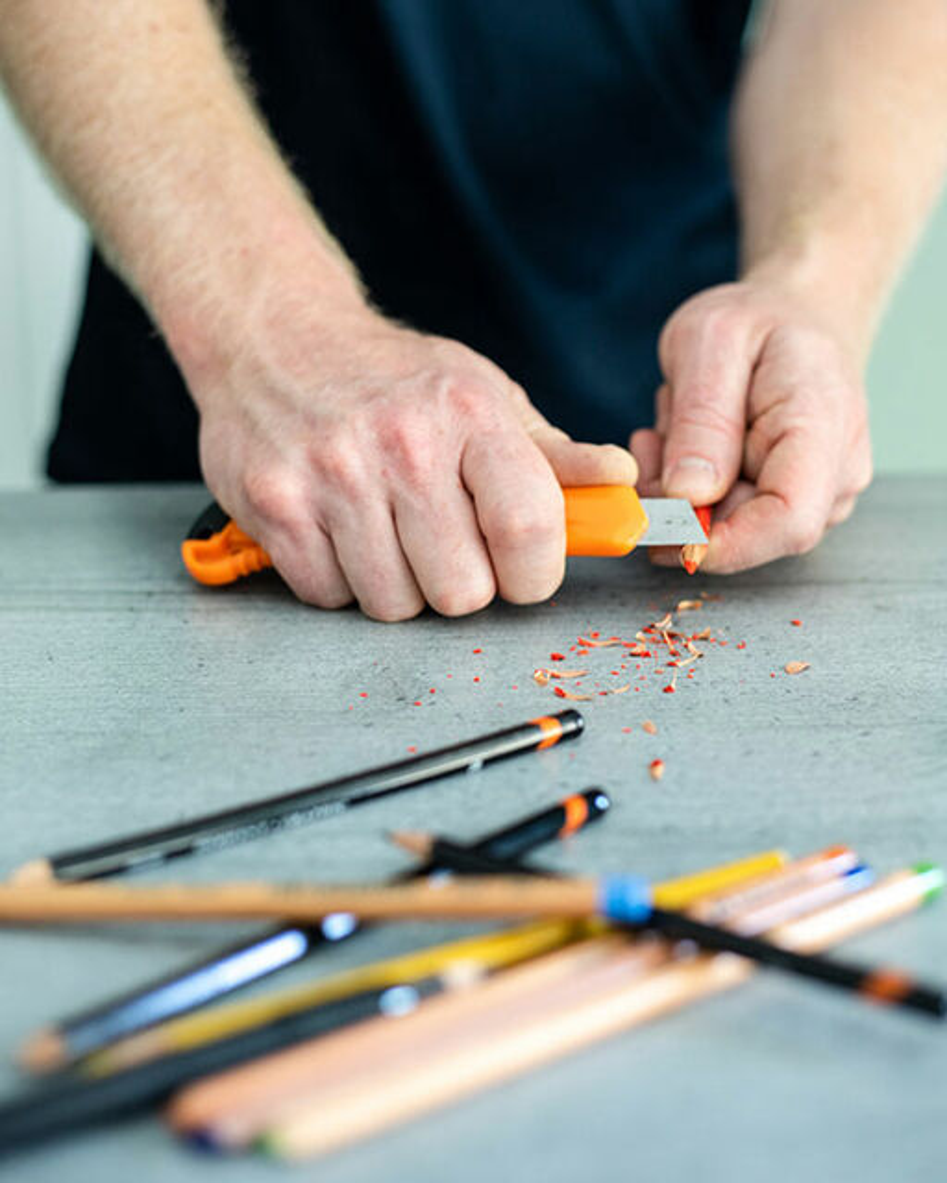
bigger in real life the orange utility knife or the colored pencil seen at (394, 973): the orange utility knife
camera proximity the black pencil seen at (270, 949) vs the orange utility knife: the black pencil
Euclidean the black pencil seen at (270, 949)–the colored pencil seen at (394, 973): 3.2 centimeters
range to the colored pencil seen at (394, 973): 42.1 centimeters
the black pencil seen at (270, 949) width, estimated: 0.8 centimeters
